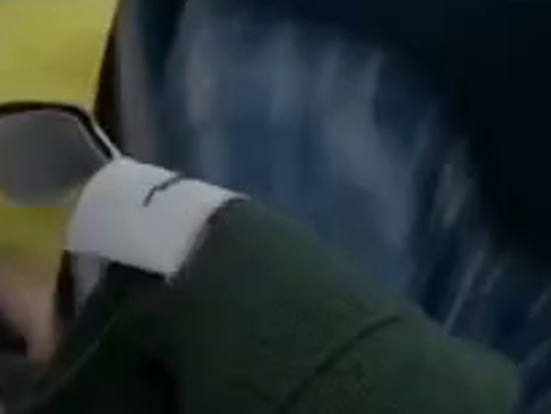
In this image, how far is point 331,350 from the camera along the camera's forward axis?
0.082 meters

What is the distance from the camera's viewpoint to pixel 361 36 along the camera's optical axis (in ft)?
1.398

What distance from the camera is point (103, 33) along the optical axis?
0.512m

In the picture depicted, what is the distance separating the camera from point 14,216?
1.594 feet

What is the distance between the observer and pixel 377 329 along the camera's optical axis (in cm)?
8.5

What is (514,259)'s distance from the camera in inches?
18.89

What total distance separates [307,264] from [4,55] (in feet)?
1.470

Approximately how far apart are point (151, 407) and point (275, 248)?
0.076ft

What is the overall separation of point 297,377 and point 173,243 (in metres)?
0.028

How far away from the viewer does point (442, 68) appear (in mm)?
460

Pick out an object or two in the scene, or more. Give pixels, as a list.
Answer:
- white tag (141, 219)

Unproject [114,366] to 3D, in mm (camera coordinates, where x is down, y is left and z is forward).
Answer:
(19, 19, 99)

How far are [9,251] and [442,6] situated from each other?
0.265m

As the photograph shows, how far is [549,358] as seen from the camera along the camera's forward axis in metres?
0.438

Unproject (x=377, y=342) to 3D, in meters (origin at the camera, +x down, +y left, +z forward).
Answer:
(0.013, -0.009, 0.083)
